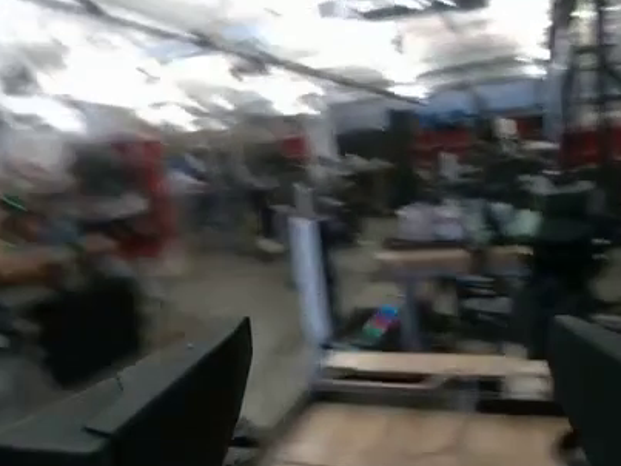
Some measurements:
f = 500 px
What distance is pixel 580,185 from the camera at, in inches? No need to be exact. Looks like 20 inches.
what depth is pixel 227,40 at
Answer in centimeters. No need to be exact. Estimated at 481 centimeters.
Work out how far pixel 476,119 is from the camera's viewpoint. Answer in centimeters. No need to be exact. It's about 438 centimeters away.
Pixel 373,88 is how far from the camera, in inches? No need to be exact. That's 184 inches.
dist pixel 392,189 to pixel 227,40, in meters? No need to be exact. ~2.07 meters
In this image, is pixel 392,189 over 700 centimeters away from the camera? no
